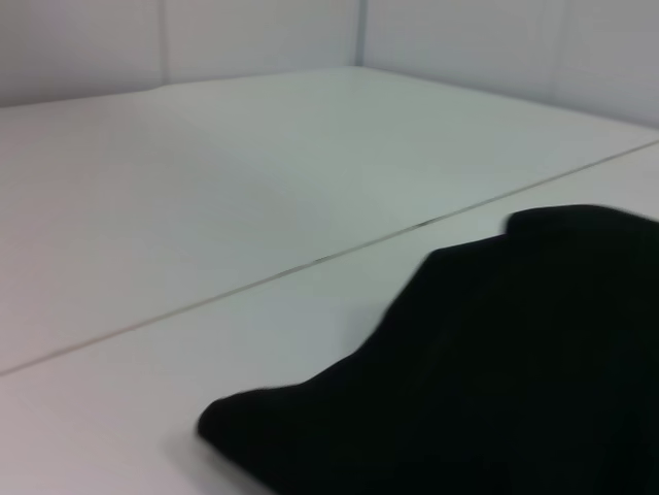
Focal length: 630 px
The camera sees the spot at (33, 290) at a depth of 38.7 centimetres.
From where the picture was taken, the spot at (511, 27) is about 91.5 centimetres away.
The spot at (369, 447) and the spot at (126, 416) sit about 11.3 centimetres from each other.
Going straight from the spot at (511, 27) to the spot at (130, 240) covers 69.4 centimetres.
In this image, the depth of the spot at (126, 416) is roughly 28.6 centimetres.
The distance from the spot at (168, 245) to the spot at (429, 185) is 25.6 centimetres.
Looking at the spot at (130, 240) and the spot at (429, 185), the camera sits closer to the spot at (130, 240).
